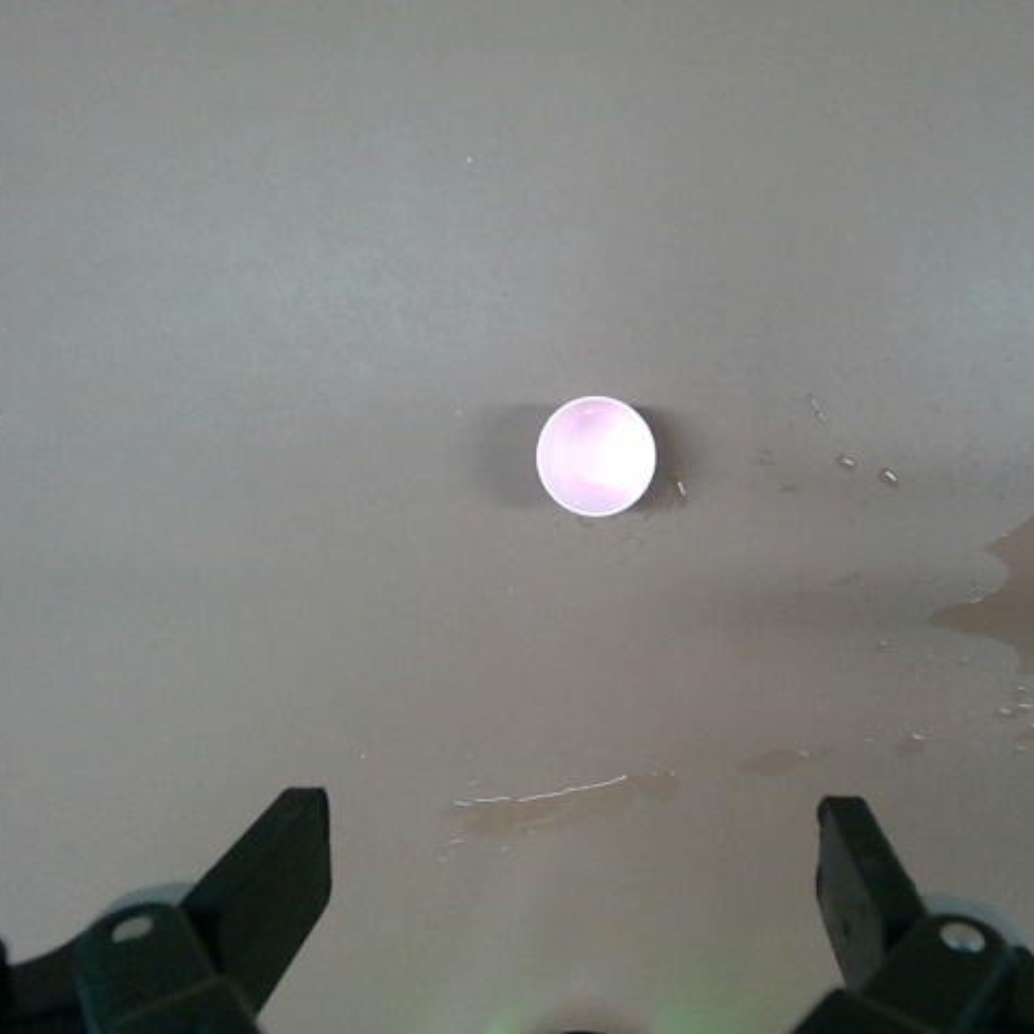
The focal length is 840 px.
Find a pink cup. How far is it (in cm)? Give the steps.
Location: (595, 446)
Edge pixels: (537, 456), (655, 456)
Span in pixels = 655 - 537 = 118 px
True span ~ 8.1 cm
Distance from the camera = focal length * true span / span in pixels = 840 * 8.1 / 118 = 57.7 cm
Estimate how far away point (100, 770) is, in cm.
66.8
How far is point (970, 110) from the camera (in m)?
0.571
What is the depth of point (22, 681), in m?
0.654
